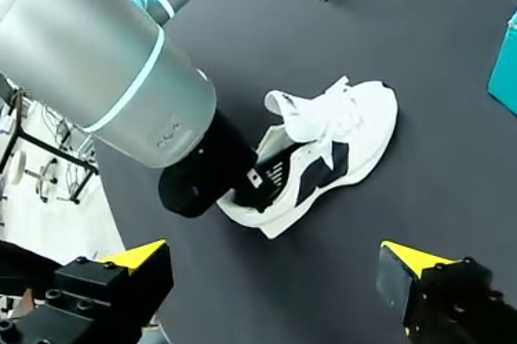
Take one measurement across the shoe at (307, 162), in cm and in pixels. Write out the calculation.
Physical span ≈ 24.2 cm
Edge pixels: (274, 237), (345, 79)
Apparent span = √((345 - 274)² + (237 - 79)²) = 173 px
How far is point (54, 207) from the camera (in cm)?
200.6
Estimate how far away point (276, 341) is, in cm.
35.0
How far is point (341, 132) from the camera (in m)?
0.37
